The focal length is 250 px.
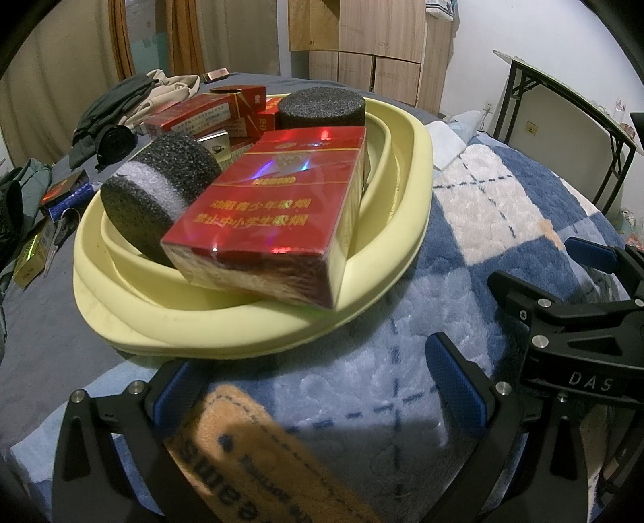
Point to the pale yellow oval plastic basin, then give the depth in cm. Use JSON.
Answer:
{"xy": [225, 322], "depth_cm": 6.9}

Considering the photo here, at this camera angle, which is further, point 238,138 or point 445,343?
point 238,138

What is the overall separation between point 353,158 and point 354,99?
11.0 cm

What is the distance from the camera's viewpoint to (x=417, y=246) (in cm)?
9.7

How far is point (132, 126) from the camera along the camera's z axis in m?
0.288

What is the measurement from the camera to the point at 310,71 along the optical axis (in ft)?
5.386

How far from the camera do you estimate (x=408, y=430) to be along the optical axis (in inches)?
2.90

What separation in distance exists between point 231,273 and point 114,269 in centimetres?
9.6

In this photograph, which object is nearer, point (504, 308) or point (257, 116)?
point (504, 308)

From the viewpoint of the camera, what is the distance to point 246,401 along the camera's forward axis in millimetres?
82

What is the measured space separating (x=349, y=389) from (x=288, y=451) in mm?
34

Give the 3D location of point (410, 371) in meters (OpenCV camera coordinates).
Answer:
(0.037, 0.042, 0.087)

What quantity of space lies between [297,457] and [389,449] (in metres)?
0.034

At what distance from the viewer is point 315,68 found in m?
1.591

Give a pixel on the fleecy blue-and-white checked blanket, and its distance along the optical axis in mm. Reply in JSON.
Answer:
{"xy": [402, 342], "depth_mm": 95}

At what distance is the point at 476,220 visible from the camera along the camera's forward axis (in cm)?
13.4

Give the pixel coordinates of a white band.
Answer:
[161, 188]

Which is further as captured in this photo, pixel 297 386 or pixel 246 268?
pixel 297 386

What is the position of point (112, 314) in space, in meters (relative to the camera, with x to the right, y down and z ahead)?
(-0.086, 0.020, 0.075)

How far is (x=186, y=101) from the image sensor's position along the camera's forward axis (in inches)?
5.52
